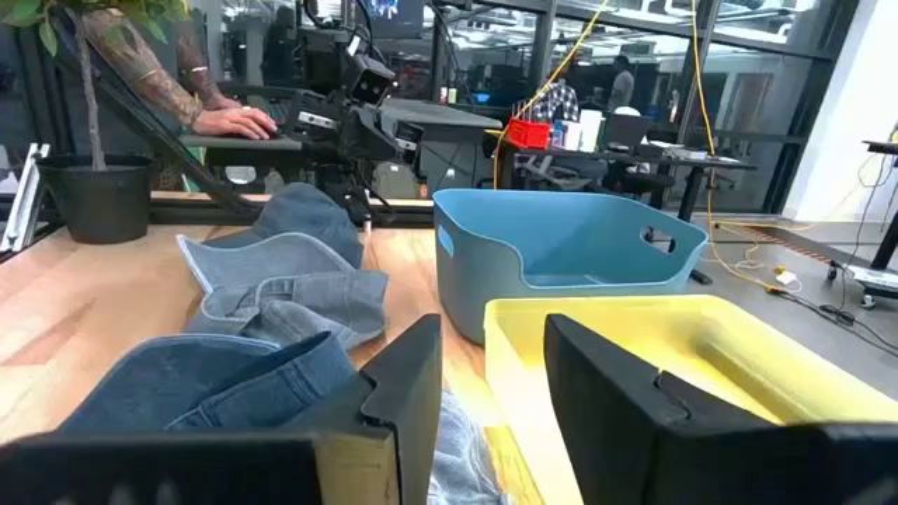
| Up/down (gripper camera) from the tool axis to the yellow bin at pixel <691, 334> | down |
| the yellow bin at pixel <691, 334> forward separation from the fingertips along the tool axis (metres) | 0.306 |
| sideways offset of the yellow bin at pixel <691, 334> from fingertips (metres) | right by 0.227 |
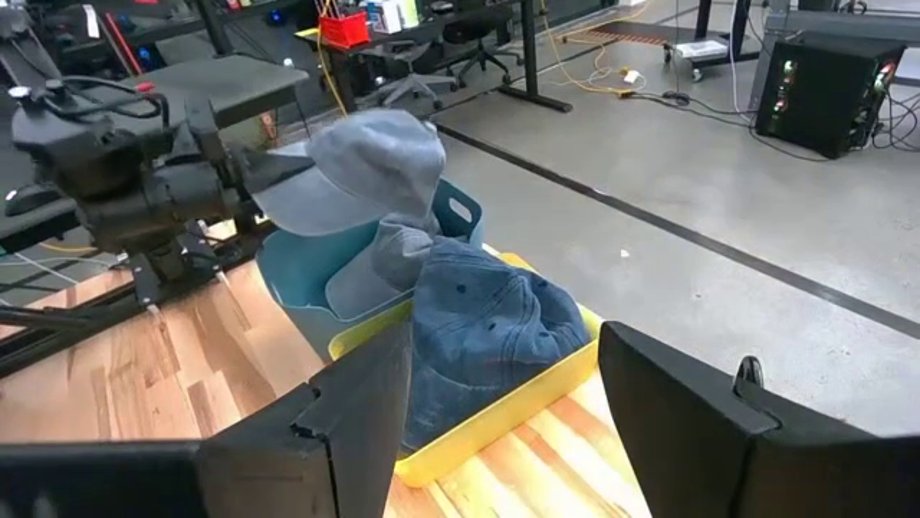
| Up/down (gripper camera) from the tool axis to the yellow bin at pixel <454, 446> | down |
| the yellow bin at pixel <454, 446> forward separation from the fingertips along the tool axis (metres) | 0.250 |
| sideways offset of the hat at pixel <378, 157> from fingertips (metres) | left by 0.105 |
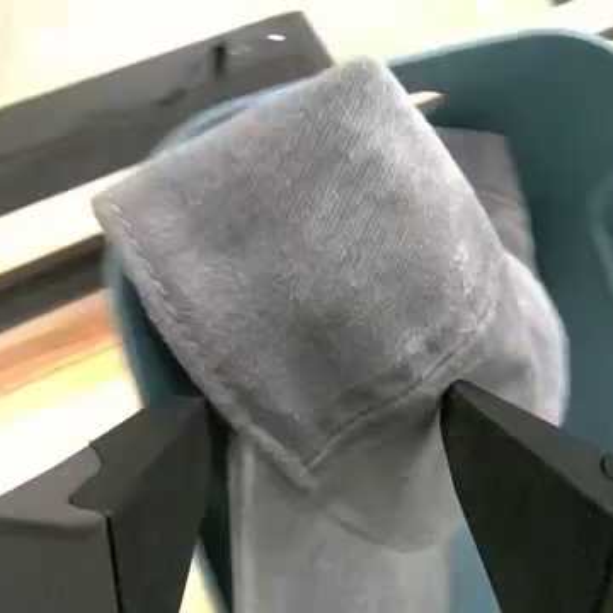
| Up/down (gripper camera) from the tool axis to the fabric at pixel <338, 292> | up |
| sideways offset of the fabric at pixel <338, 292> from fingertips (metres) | left by 0.001 |
